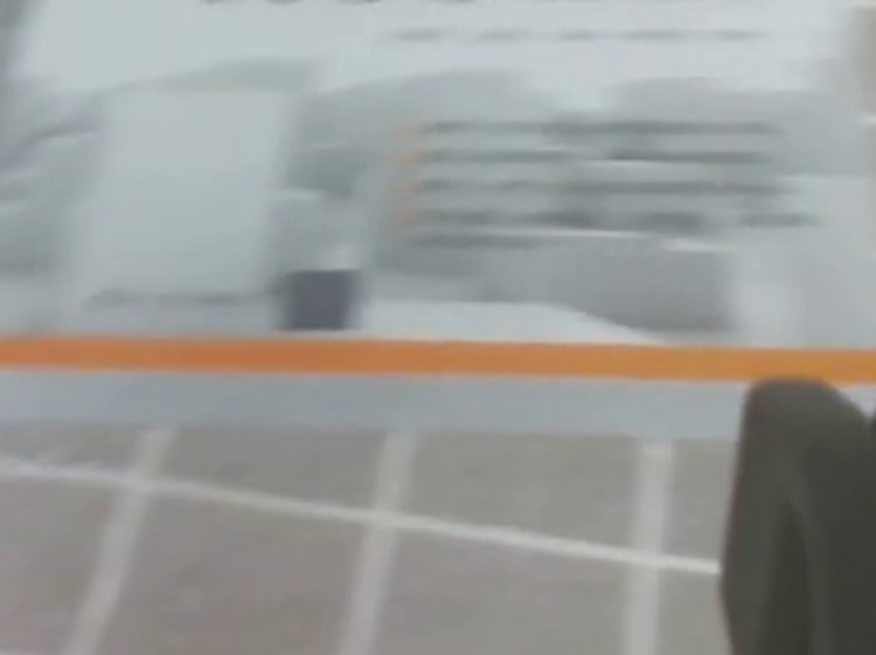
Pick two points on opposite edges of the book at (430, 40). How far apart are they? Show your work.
True size ≈ 18.9 cm
Endpoints: (9, 50), (852, 32)
Apparent size = √((852 − 9)² + (50 − 32)²) = 843 px
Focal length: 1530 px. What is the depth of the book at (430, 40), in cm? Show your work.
Distance from the camera = focal length × true size / apparent size = 1530 × 18.9 / 843 = 34.3 cm
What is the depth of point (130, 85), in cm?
34.8
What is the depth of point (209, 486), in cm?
29.5
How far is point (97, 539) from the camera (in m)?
0.29
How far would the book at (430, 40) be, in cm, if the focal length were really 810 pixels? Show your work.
Distance from the camera = focal length × true size / apparent size = 810 × 18.9 / 843 = 18.2 cm
